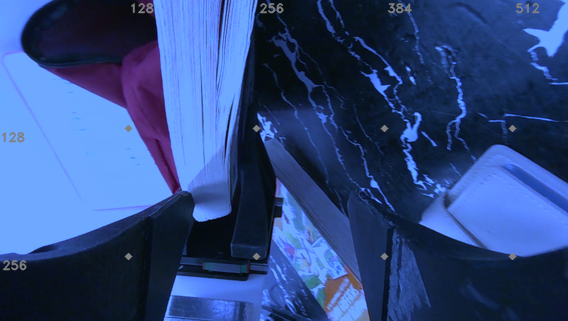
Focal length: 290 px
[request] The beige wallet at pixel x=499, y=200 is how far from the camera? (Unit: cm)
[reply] 13.6 cm
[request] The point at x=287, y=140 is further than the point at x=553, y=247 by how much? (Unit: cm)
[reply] 18.0 cm
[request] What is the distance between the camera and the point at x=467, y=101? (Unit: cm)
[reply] 14.9 cm
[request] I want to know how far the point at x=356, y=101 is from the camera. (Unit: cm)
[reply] 20.9 cm
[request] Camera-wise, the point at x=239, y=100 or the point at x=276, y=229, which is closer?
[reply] the point at x=239, y=100
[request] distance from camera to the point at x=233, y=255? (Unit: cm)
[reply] 18.0 cm
